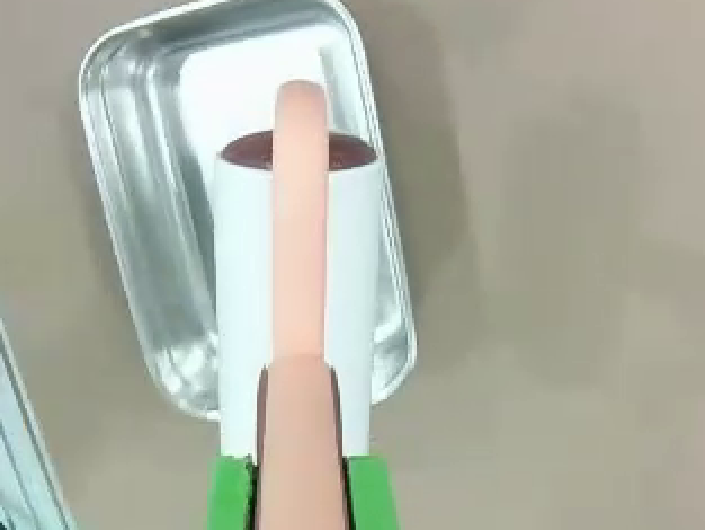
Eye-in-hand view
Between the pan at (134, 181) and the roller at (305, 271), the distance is 222 mm.
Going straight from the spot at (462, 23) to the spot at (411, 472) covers 231 mm.
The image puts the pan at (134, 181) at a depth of 378 mm.
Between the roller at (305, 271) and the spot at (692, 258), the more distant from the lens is the spot at (692, 258).
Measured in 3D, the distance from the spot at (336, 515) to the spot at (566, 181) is 272 mm.
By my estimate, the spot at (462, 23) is 361 mm from the camera.
